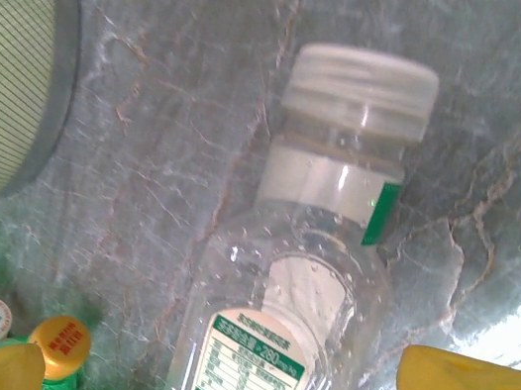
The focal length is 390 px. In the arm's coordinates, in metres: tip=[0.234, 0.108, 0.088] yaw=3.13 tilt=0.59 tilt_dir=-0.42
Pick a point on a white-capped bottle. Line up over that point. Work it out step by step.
White-capped bottle: at (296, 311)
Where the gripper would land: (256, 331)
Error right in the picture ≈ 0.010 m
Error up in the picture ≈ 0.007 m
Picture right, in the arm's axes = (cos(yaw), sin(yaw)) = (cos(3.13), sin(3.13)) = (-1.000, 0.012)
Picture up, in the arm's axes = (-sin(yaw), cos(yaw)) = (-0.012, -1.000)
Move = error right · picture right + error up · picture up = 0.010 · (-1.000, 0.012) + 0.007 · (-0.012, -1.000) = (-0.010, -0.007) m
New position = tip + move = (0.234, 0.108) + (-0.010, -0.007) = (0.224, 0.101) m
Distance to move = √((-0.010)² + (-0.007)²) = 0.012 m
Already lined up (within 0.02 m)? 0.012 < 0.02, so yes
